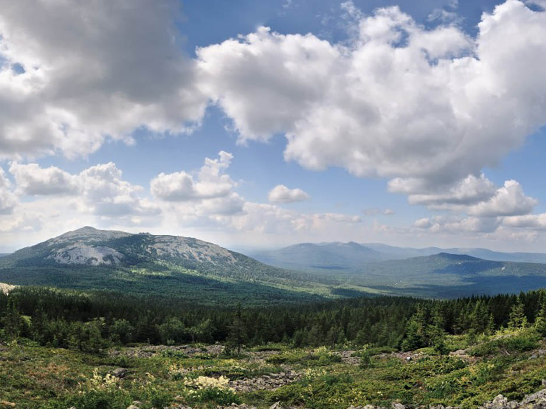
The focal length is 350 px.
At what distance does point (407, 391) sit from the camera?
99.9ft

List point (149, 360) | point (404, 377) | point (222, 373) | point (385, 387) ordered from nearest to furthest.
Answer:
point (385, 387)
point (404, 377)
point (222, 373)
point (149, 360)

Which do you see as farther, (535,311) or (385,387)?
(535,311)

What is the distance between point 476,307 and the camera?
80612 mm

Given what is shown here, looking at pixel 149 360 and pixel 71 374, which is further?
pixel 149 360

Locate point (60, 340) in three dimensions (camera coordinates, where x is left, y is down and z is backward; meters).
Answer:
(40.50, 25.98, -61.63)

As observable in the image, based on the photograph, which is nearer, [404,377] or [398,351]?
[404,377]

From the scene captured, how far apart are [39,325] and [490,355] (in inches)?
2895

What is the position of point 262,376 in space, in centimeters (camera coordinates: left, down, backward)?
(170, 2244, -4534)

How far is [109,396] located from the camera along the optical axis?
2403cm

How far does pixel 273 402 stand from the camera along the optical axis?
97.4 feet

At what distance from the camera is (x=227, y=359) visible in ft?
212

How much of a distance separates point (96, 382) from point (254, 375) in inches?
800

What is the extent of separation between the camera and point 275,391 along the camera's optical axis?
32655 mm

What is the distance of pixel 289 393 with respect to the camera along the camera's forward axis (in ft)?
104

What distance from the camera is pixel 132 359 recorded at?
55373mm

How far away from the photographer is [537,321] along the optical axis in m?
52.3

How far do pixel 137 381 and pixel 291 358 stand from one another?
3307 cm

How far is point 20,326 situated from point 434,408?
6865 centimetres

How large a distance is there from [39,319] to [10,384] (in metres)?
49.5

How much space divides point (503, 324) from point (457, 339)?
22595 millimetres

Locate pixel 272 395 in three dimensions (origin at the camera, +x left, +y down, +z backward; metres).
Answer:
(0.29, 17.20, -31.38)

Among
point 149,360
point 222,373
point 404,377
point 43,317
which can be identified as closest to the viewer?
point 404,377
